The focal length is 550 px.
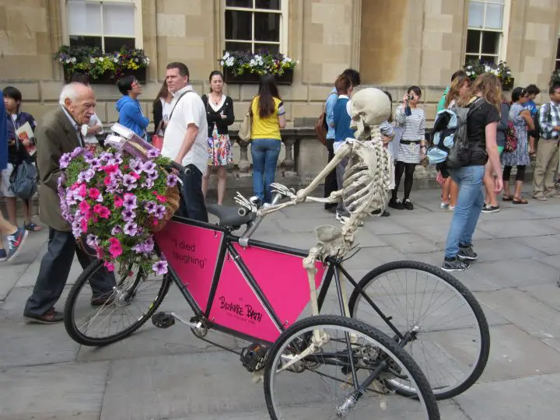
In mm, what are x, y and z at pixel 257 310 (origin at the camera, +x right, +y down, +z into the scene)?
(-124, 563, 3057)

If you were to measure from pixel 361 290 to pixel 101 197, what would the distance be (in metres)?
1.54

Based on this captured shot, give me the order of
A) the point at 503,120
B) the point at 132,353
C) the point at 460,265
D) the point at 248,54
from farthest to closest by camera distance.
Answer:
the point at 248,54
the point at 503,120
the point at 460,265
the point at 132,353

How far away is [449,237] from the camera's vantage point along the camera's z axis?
5340 millimetres

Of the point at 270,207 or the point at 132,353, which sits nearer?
the point at 270,207

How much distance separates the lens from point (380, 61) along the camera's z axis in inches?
469

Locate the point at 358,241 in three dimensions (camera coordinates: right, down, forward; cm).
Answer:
(93, 37, 641)

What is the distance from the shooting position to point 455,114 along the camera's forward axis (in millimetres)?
5043

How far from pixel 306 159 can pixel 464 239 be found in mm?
3625

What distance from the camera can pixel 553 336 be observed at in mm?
4004

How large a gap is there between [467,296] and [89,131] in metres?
5.25

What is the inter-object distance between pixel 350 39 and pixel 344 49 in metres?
0.22

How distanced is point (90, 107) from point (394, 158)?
5175 millimetres

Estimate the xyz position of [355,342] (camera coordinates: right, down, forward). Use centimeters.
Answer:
(37, 65, 268)

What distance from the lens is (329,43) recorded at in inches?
412

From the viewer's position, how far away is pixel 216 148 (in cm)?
755

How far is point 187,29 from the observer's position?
9.58 meters

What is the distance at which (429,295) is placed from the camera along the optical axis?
3.24 m

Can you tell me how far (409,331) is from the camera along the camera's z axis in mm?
2973

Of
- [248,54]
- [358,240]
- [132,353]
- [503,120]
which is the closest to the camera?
[132,353]

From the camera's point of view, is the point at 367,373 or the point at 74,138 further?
the point at 74,138

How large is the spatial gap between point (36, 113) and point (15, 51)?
100 cm

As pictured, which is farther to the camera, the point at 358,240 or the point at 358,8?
the point at 358,8
